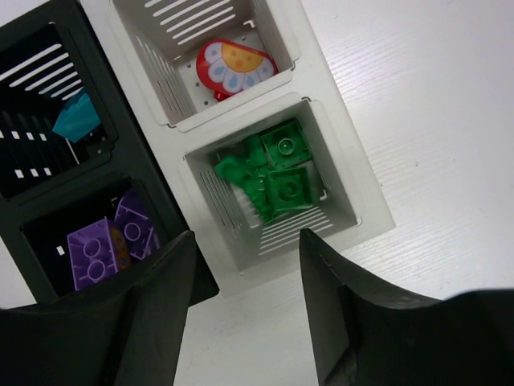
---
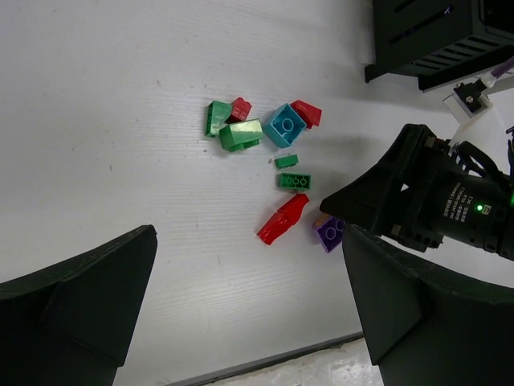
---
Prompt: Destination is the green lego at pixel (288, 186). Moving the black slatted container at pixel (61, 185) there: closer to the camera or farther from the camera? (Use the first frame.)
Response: Farther.

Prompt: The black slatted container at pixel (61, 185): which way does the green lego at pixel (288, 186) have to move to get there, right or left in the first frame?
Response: Left.

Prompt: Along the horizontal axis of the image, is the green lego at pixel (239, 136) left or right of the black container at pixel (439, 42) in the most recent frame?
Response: Left.

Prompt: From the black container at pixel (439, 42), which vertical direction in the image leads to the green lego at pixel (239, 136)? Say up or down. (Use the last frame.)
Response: Down.

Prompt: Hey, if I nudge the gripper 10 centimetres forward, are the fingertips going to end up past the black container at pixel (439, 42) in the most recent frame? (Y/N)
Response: N.

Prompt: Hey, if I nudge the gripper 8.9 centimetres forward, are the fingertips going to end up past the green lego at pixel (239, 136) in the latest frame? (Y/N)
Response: N.

